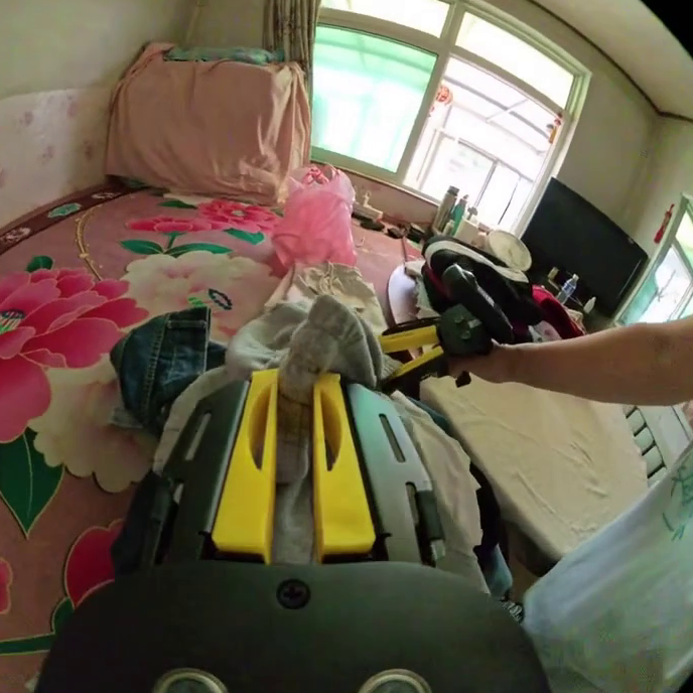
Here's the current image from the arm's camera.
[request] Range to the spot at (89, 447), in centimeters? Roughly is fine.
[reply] Depth: 40 cm.
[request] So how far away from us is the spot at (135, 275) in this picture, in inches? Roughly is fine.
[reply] The depth is 34 in.
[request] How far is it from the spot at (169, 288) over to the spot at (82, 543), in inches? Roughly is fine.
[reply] It's about 33 in.
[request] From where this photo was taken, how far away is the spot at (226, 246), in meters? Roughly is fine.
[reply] Around 1.22 m.
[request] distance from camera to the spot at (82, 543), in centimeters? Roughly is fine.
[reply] Roughly 27 cm.
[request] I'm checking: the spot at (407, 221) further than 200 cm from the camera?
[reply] yes
